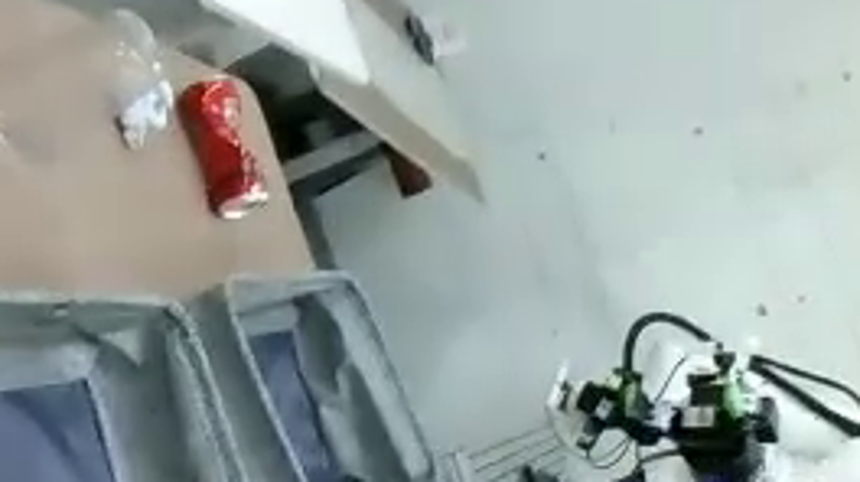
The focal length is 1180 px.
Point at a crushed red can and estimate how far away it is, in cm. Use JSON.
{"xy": [213, 105], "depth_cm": 105.1}
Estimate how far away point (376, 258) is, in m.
3.801
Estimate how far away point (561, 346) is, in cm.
365.4
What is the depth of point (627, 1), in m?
3.537
